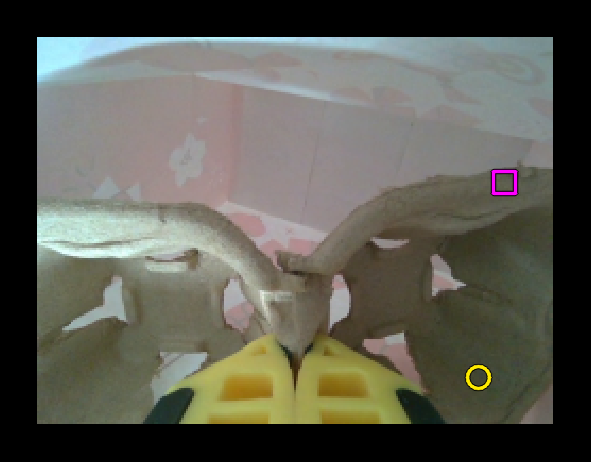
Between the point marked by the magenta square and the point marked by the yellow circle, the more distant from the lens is the point marked by the yellow circle.
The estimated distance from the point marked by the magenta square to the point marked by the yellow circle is 7.9 cm.
